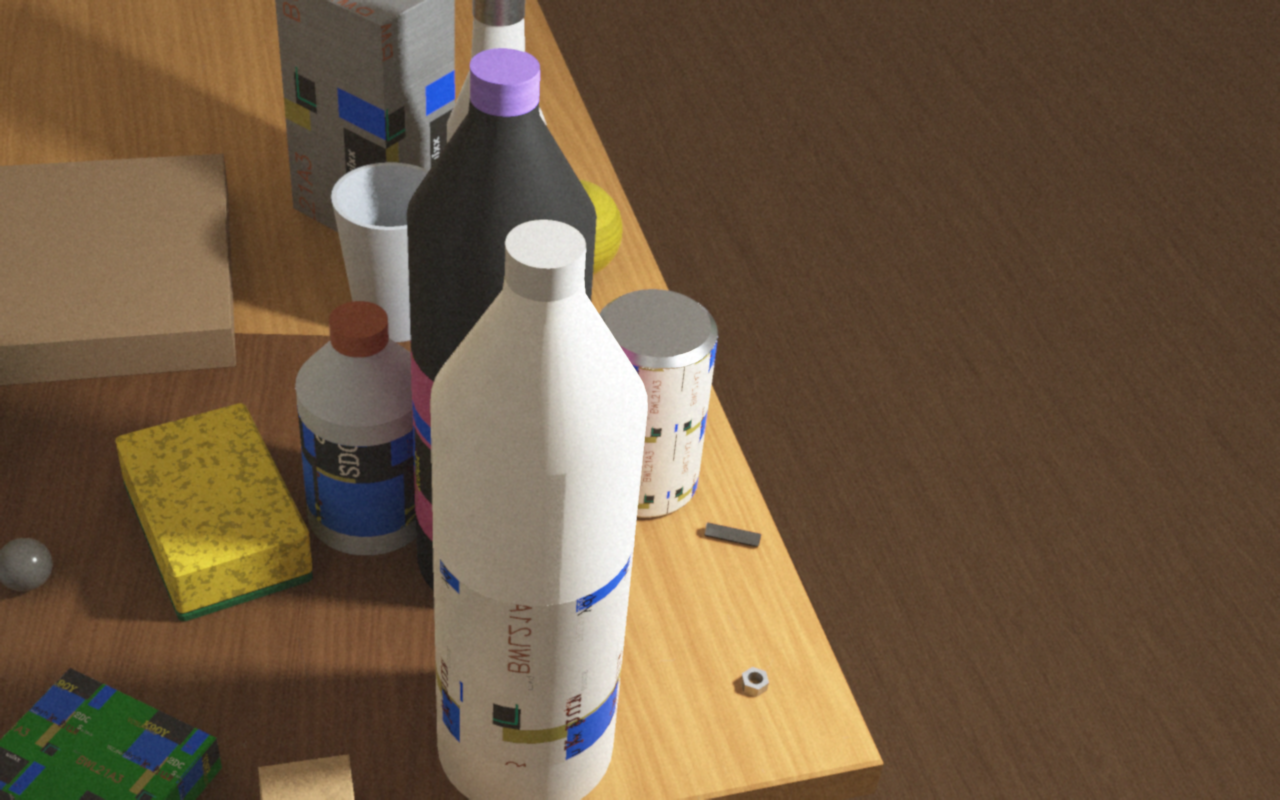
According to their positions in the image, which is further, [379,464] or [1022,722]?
[1022,722]

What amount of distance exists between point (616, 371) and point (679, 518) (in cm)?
31.1

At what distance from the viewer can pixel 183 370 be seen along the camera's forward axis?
1002 millimetres

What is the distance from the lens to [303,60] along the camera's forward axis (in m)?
1.040

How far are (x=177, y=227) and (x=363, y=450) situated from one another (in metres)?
0.296

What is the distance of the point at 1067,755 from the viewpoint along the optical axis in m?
1.812

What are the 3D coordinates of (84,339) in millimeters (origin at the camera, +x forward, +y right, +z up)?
(970, -332, 36)

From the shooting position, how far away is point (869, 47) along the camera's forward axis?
9.673 feet

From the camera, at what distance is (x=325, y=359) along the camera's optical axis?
0.841 meters

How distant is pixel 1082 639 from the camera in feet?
6.363

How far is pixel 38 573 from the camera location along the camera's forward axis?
852mm

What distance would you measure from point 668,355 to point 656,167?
70.48 inches

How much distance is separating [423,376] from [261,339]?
0.280 metres

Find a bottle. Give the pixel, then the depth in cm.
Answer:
[533, 530], 65.0 cm

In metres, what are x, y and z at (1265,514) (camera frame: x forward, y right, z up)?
(2.121, 0.817, -0.149)

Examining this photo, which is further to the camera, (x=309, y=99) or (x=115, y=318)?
(x=309, y=99)

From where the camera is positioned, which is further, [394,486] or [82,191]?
[82,191]

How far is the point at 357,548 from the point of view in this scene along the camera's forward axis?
897 millimetres
